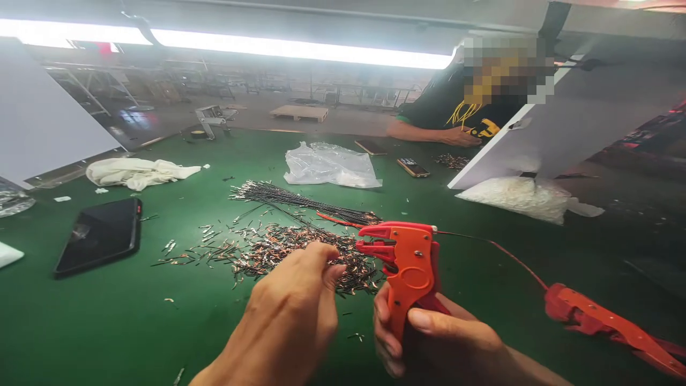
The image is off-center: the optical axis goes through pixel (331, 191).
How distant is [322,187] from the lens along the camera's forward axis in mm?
438

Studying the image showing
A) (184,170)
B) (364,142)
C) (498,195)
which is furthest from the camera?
(364,142)

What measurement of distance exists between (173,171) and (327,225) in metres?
0.426

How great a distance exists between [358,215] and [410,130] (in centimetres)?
65.4

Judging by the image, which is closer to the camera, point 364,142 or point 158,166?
point 158,166

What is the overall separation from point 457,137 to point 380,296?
0.742 metres

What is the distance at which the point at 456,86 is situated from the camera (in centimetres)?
58.7

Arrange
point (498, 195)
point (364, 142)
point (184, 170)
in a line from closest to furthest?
point (498, 195) < point (184, 170) < point (364, 142)

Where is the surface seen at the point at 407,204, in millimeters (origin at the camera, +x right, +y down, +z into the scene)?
(183, 42, 406)

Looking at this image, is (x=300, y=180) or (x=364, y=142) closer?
(x=300, y=180)

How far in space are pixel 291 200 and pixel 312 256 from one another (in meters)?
0.268

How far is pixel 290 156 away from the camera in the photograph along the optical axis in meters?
0.480

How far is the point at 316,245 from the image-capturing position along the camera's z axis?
0.136 metres

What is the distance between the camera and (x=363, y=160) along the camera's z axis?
0.561 meters

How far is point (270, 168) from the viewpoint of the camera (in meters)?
0.506

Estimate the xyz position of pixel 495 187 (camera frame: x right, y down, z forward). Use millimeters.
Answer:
(376, -12, 386)

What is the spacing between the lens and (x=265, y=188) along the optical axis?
408 millimetres

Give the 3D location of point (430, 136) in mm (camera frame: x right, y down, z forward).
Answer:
(406, -301, 695)

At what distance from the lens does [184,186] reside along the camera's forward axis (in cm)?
40.5

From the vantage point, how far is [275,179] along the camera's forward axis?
0.456 meters

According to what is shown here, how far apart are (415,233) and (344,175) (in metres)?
0.296

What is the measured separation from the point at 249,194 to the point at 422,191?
43.7 cm
